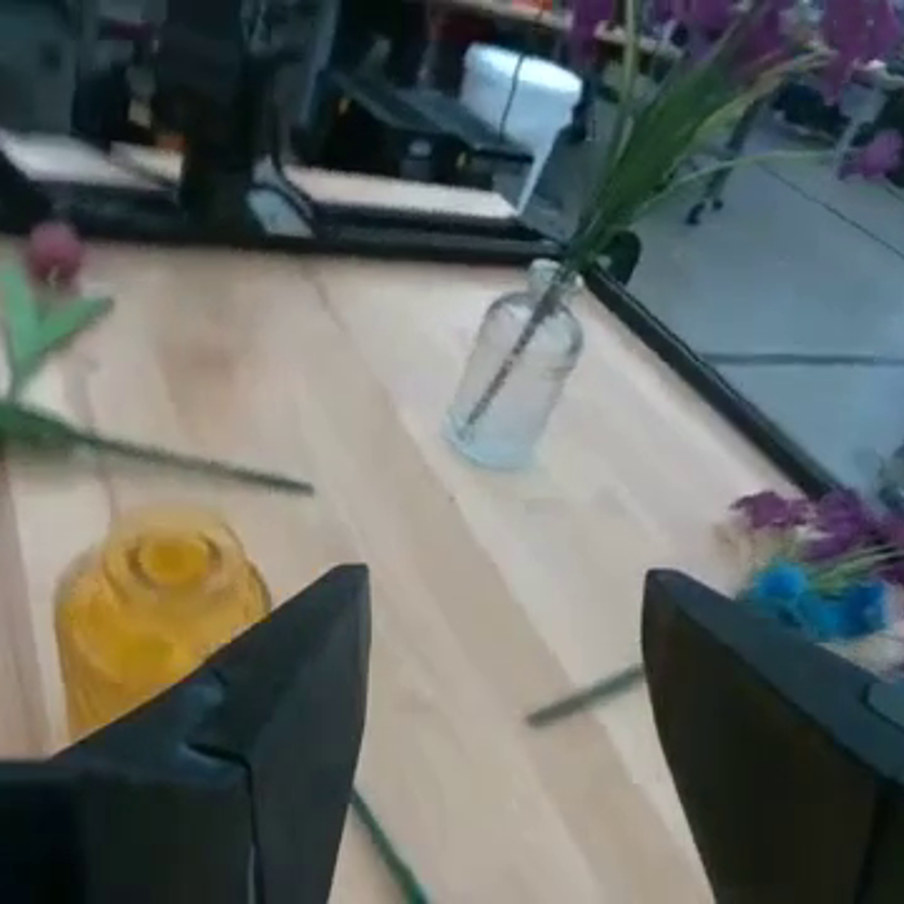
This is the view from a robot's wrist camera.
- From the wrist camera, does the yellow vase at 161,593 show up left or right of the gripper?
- Left.
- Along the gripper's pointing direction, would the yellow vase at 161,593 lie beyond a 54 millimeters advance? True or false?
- True.
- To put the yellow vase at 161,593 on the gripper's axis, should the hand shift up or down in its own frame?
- Down.
